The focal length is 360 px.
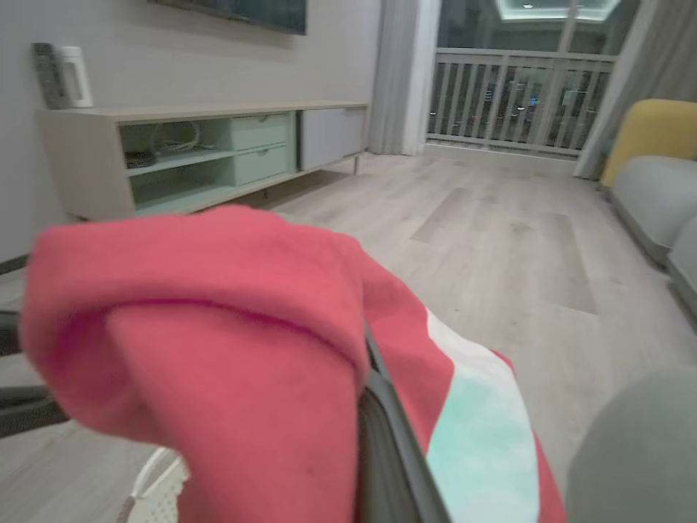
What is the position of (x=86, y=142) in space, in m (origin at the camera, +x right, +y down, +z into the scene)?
(-0.882, -0.401, 1.163)

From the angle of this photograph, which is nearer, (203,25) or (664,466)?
(664,466)

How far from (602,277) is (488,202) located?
1.06 meters

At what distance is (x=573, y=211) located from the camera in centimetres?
240.1

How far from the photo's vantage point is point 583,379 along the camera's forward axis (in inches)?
37.20

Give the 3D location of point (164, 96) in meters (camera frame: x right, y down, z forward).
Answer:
(-0.846, -0.756, 1.617)

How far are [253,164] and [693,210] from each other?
188.2 centimetres

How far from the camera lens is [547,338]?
1.10 m

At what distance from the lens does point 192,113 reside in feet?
4.51

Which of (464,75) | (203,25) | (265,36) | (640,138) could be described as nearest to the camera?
(203,25)

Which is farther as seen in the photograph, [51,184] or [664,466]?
[51,184]

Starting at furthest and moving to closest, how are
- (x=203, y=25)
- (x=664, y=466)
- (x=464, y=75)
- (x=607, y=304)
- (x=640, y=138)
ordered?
(x=464, y=75) → (x=640, y=138) → (x=203, y=25) → (x=607, y=304) → (x=664, y=466)

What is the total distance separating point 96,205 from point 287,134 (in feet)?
3.35

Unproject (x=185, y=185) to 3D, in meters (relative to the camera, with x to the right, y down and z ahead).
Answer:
(-0.777, -0.360, 1.691)

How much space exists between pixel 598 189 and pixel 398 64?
219.0 cm

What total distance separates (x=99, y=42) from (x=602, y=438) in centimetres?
186.2

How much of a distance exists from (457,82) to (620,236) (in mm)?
2778

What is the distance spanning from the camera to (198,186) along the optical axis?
1.70 metres

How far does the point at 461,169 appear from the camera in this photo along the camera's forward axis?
352.7cm

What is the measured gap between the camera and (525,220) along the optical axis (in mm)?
2168

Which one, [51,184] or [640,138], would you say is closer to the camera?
[51,184]

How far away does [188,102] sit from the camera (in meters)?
1.75

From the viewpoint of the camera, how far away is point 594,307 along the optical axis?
1284mm
